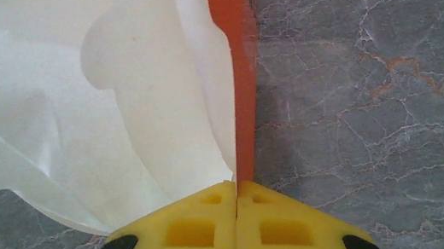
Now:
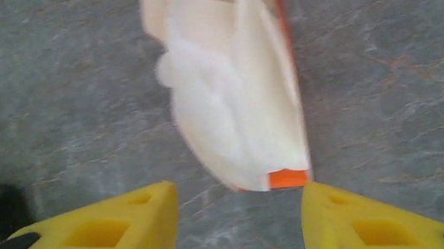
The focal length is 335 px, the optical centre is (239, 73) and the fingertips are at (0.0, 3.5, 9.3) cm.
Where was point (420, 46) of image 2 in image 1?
[436, 44]
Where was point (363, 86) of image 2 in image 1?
[345, 93]
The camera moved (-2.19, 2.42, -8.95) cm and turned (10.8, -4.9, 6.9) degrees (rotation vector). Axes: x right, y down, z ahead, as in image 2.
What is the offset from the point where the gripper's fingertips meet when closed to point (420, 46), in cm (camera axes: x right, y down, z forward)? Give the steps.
Match in image 1: (436, 44)
Lens distortion: small
Without the rotation = (436, 44) rotated by (-10.8, 4.9, -6.9) degrees = (474, 81)
Shift in x = 474 - 420 = 54 px
Pixels from centre = 474 - 239 = 235 px
Depth = (focal length * move right - pixels from centre * move ahead) / shift = (335 * (-2.19) - 235 * (-8.95)) / 54 = (-733.65 - (-2103.25)) / 54 = 1369.6 / 54 = 25.4 cm
Right of the camera ≈ 13.9 cm
Down from the camera ≈ -2.0 cm
From the fingertips = (right, down, depth) - fingertips = (13.9, -2.0, 25.4) - (0.0, 3.5, 9.3) = (13.9, -5.5, 16.1) cm
If I closed now, would that point be between the fingertips? no
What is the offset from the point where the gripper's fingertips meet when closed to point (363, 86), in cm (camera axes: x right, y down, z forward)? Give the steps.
Match in image 1: (345, 93)
Lens distortion: small
Without the rotation = (345, 93) rotated by (-10.8, 4.9, -6.9) degrees = (386, 144)
Shift in y = 144 - 86 = 58 px
Pixels from centre = 144 - 73 = 71 px
Depth = (focal length * move down - pixels from centre * move ahead) / shift = (335 * 2.42 - 71 * (-8.95)) / 58 = (810.7 - (-635.45)) / 58 = 1446.15 / 58 = 24.9 cm
Right of the camera = (x - centre x) * depth / focal length = (363 - 239) * 24.9 / 335 = 9.2 cm
Down from the camera = (y - centre y) * depth / focal length = (86 - 73) * 24.9 / 335 = 1.0 cm
From the fingertips = (right, down, depth) - fingertips = (9.2, 1.0, 24.9) - (0.0, 3.5, 9.3) = (9.2, -2.5, 15.6) cm
If I closed now, would that point be between the fingertips? no
